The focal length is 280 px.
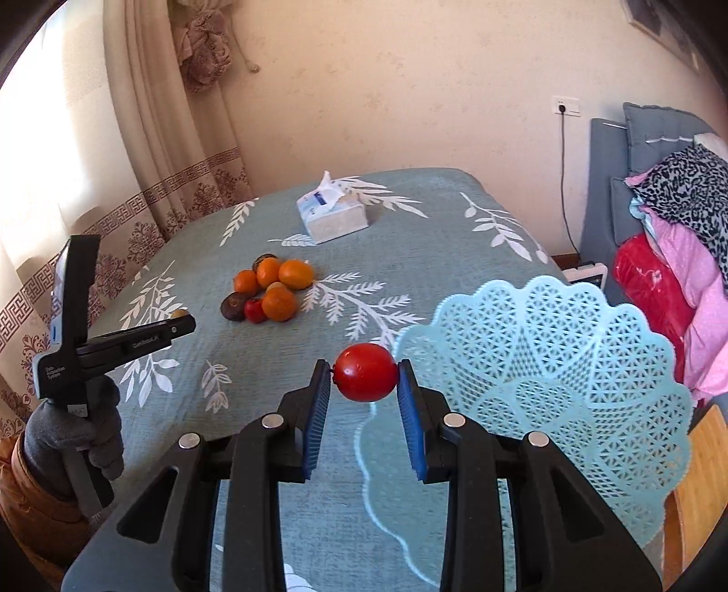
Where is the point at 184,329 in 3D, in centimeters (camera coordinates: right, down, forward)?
(-17.4, 3.0, 23.5)

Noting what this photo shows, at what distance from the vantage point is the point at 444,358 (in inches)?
7.91

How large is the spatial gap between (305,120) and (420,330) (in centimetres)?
115.2

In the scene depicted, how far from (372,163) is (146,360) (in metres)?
1.112

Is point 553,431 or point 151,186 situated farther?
point 151,186

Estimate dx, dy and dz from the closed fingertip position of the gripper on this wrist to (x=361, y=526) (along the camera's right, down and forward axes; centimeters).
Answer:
(-0.1, 10.7, 0.4)

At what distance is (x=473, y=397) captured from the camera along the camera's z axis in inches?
7.58

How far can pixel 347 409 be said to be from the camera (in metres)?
0.209

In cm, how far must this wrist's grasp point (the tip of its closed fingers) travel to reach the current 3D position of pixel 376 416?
4.6

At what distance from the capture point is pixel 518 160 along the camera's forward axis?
1.037m

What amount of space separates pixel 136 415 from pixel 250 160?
1.191 meters

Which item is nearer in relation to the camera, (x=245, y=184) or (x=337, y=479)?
(x=337, y=479)

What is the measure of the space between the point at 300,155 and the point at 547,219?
1275 millimetres

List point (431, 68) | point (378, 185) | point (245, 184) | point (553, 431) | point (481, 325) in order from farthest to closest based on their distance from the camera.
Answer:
point (245, 184), point (431, 68), point (378, 185), point (481, 325), point (553, 431)

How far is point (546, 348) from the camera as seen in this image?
0.612ft

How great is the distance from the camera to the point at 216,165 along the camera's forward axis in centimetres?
101.7

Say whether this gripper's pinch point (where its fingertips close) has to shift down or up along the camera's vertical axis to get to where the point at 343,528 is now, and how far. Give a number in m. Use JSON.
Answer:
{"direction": "down", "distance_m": 0.109}

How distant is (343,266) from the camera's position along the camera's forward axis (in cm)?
36.8

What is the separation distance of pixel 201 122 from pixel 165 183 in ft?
1.653

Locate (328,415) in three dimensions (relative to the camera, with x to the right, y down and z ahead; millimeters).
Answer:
(-26, 94, 210)

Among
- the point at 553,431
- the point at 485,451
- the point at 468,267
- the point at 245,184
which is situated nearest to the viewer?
the point at 485,451

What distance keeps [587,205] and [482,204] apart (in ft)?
4.150

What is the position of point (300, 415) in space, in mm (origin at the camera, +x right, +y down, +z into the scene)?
(-19, 38, 84)

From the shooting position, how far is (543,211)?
3.858 feet

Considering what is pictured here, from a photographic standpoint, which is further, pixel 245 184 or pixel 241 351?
pixel 245 184

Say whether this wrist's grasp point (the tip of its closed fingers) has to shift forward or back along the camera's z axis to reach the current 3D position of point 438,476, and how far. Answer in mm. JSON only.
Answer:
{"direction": "back", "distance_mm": 65}

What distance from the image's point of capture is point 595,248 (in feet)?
3.606
